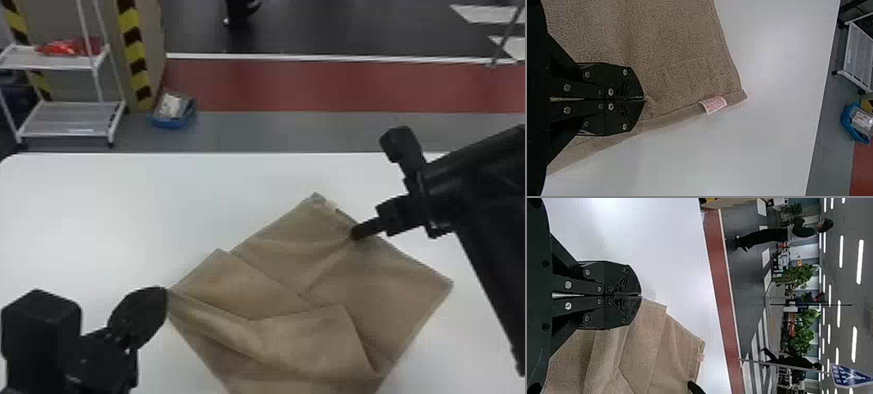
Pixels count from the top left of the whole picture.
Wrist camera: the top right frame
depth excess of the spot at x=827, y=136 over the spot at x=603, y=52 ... 126.6cm
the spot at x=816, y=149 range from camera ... 141.4cm
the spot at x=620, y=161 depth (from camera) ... 20.2cm
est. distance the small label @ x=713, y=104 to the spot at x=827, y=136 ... 162.6cm
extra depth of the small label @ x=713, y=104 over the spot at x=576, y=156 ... 5.3cm
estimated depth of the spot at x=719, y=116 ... 24.9cm
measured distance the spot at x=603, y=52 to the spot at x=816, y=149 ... 164.1cm
